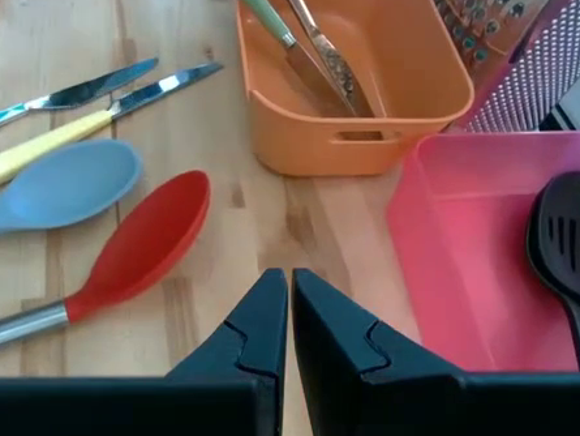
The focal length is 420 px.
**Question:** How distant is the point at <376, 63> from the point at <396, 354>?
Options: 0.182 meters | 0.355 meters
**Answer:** 0.355 meters

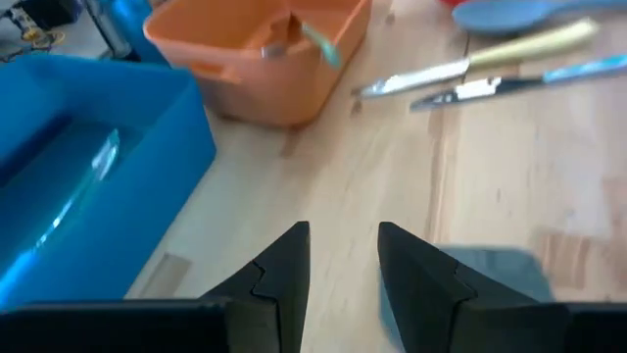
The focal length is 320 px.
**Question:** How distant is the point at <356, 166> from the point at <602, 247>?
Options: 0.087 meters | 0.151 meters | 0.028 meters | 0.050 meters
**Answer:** 0.151 meters

